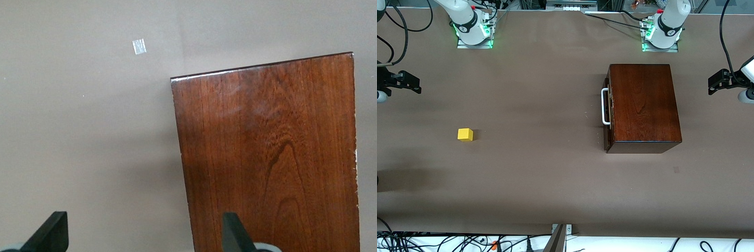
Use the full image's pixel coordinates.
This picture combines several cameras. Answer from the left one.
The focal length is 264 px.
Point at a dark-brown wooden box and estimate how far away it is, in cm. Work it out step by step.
Location: (268, 157)
Edges: (186, 188), (356, 164)
Apparent size = sqrt((356 - 186)**2 + (188 - 164)**2) = 172 px
Physical size ~ 25.3 cm
Distance from the camera = focal length * physical size / apparent size = 264 * 25.3 / 172 = 38.8 cm
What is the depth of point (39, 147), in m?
0.61
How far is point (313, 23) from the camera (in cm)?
55.0
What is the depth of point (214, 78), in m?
0.37
